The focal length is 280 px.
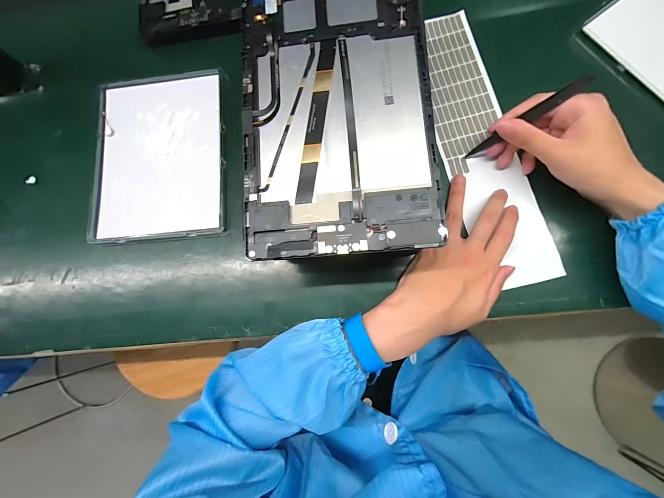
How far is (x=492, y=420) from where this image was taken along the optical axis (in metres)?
0.307

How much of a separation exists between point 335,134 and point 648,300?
0.306 meters

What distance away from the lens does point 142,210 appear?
0.344 meters

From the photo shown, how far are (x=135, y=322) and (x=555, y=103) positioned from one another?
0.490m

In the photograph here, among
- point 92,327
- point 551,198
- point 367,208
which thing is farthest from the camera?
point 92,327

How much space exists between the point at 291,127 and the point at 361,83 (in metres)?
0.065

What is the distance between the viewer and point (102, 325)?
0.332 meters

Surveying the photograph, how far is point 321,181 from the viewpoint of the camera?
0.217 m

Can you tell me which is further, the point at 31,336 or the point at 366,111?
the point at 31,336

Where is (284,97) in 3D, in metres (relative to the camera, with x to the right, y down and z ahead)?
(-0.039, -0.124, 0.232)

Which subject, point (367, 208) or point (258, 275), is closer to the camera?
point (367, 208)

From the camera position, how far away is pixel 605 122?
24.6cm

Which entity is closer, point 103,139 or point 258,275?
point 258,275

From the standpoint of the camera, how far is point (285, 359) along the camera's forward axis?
0.257 metres

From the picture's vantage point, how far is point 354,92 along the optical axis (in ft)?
0.735

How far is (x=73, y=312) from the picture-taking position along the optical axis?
1.115 ft

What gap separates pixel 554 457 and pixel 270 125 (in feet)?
1.233

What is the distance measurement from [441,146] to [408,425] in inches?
12.38

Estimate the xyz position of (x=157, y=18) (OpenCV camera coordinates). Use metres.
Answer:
(-0.226, -0.299, 0.368)

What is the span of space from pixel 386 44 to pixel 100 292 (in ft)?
1.319

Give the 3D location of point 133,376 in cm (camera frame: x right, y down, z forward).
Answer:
(-44.9, 28.9, 64.0)

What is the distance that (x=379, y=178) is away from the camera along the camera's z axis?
0.705ft

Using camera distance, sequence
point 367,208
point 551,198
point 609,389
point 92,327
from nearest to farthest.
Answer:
1. point 367,208
2. point 551,198
3. point 92,327
4. point 609,389
